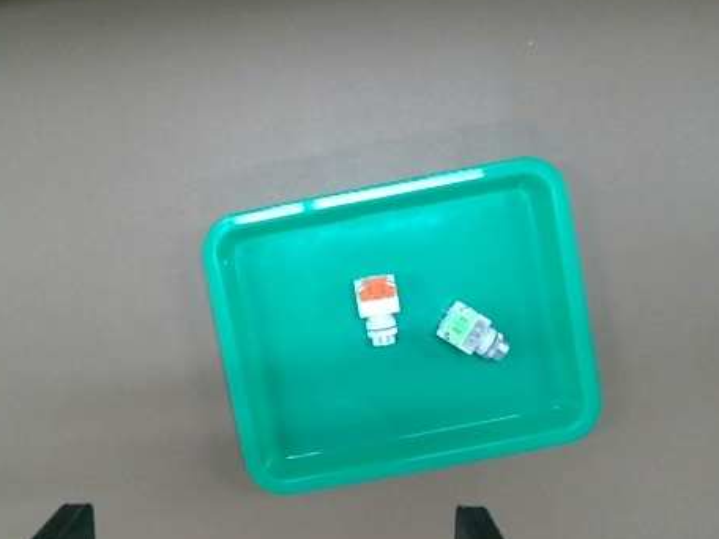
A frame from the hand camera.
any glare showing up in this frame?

yes, along the tray rim

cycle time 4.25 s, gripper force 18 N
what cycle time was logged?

4.25 s

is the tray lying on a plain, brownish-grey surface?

Yes, the surface under it is plain brownish-grey.

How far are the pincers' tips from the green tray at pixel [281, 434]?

434 mm

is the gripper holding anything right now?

no, nothing

